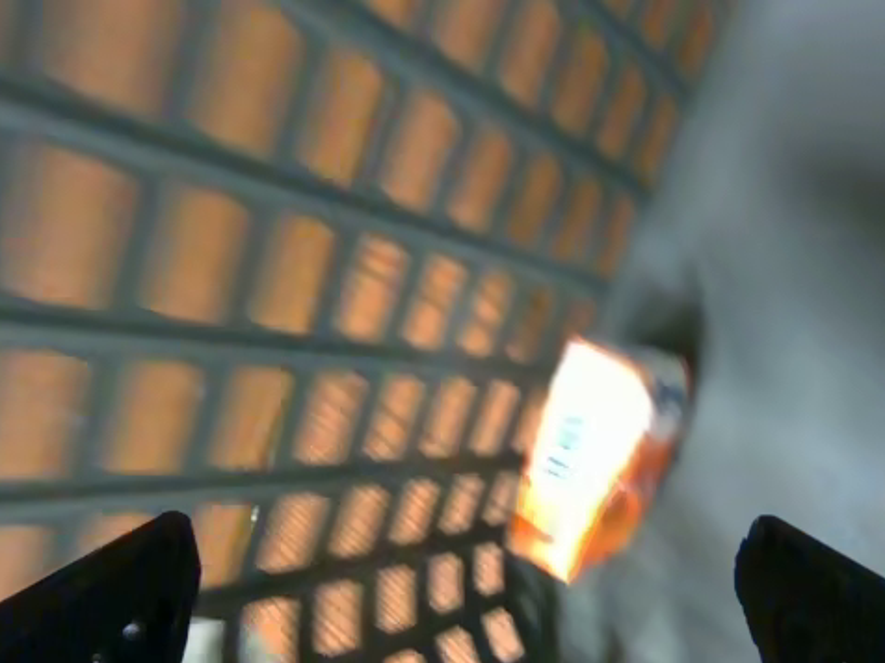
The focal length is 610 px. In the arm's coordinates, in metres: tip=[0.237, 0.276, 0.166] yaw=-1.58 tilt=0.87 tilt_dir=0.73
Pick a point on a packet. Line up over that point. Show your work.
Packet: pixel (597, 463)
Going straight down, the gripper lands at: (716, 482)
Offset right in the image ≈ -0.021 m
Offset up in the image ≈ 0.008 m
Image right, in the arm's axes = (cos(yaw), sin(yaw)) = (cos(-1.58), sin(-1.58)) = (-0.009, -1.000)
Image up, in the arm's axes = (-sin(yaw), cos(yaw)) = (1.000, -0.009)
Move = offset right × image right + offset up × image up = -0.021 × (-0.009, -1.000) + 0.008 × (1.000, -0.009) = (0.008, 0.021) m
New position = tip + move = (0.237, 0.276) + (0.008, 0.021) = (0.245, 0.297) m
Distance to move = √(0.008² + 0.021²) = 0.022 m
Lined up already (within 0.02 m)? 0.022 ≥ 0.02, so no
